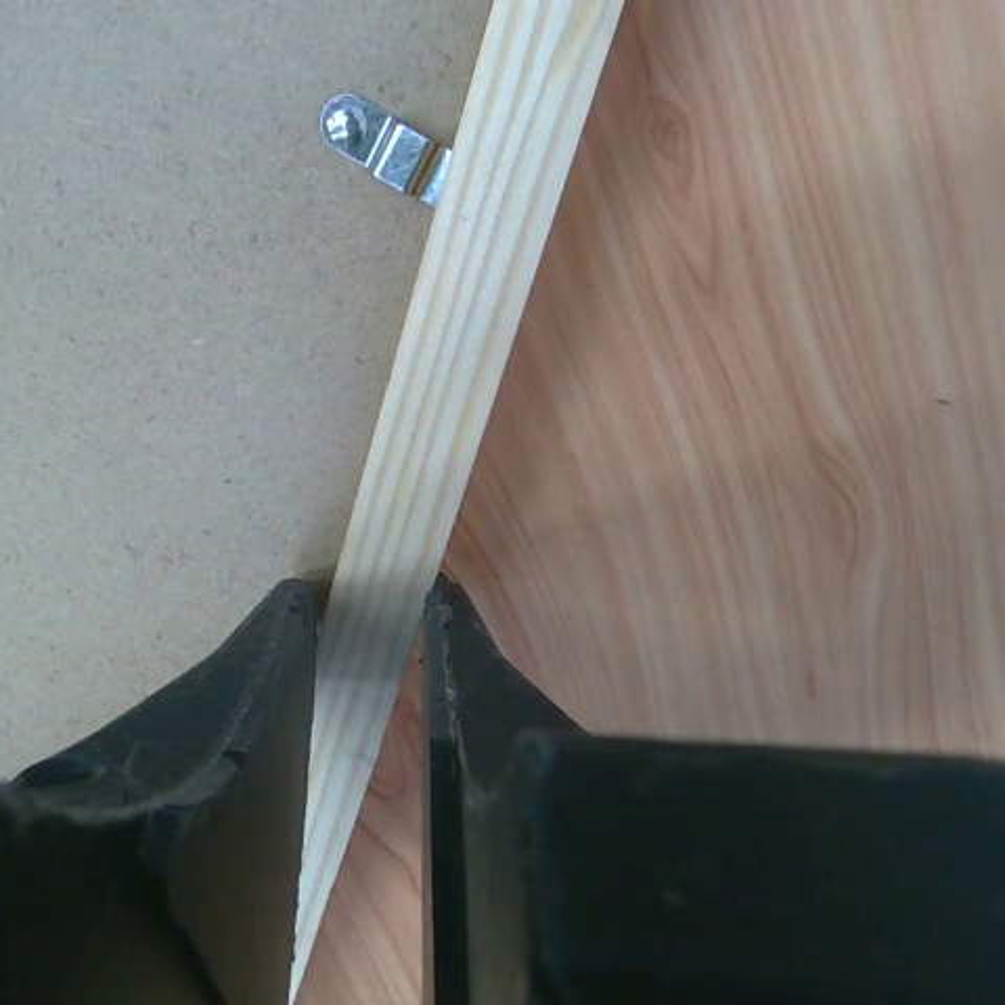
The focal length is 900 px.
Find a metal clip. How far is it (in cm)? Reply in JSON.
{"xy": [405, 158], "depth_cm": 12.0}
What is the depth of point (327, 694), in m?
0.148
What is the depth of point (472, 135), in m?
0.114
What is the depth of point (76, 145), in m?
0.129
